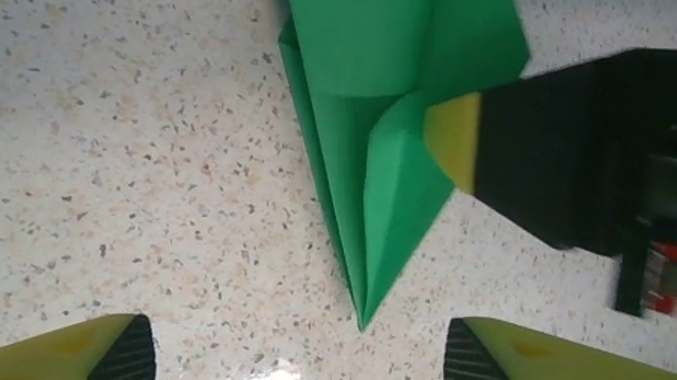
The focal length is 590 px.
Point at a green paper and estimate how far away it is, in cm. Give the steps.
Location: (403, 24)
Edges: (295, 103), (527, 45)
Apparent size = √((527 - 295)² + (103 - 45)²) = 239 px
Actual size ≈ 9.2 cm
Depth = focal length × actual size / apparent size = 590 × 9.2 / 239 = 22.7 cm
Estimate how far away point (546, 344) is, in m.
0.077
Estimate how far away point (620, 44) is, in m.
0.380
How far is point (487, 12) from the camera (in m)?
0.219
